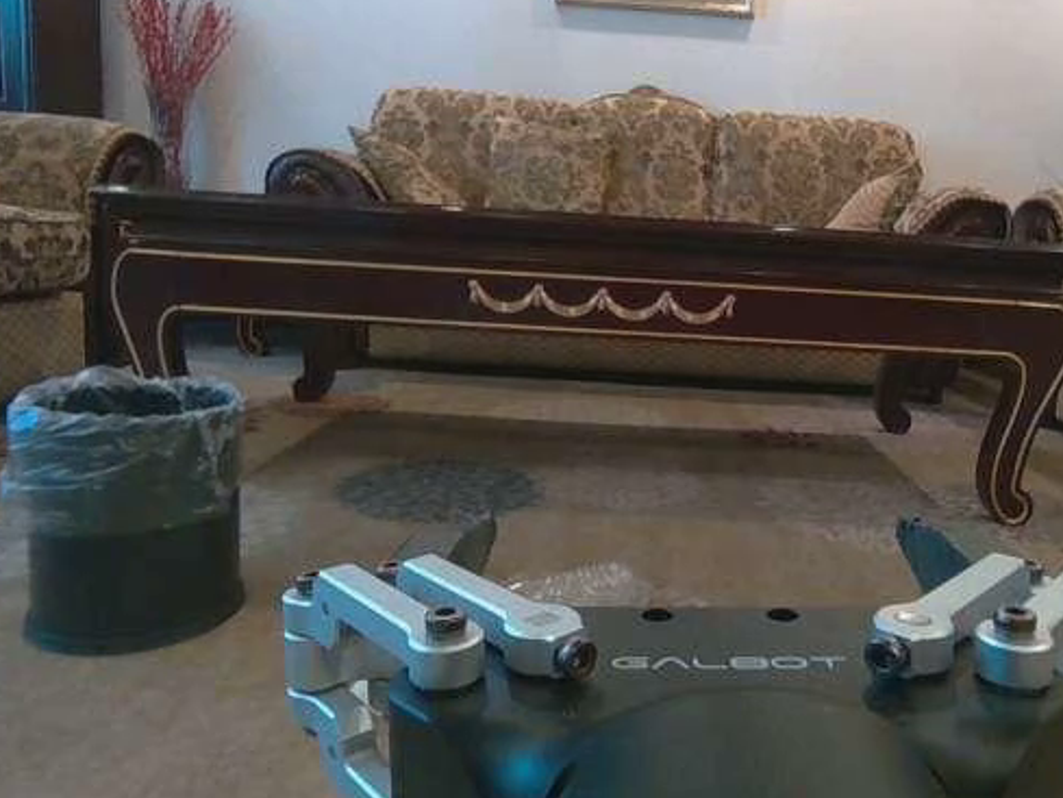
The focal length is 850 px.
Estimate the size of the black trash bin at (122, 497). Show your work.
Actual size ≈ 34.7 cm
Edge pixels: (122, 372), (122, 651)
Apparent size = 651 − 372 = 279 px
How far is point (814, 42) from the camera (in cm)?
344.4
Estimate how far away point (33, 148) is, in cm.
198.9
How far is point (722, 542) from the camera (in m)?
1.382
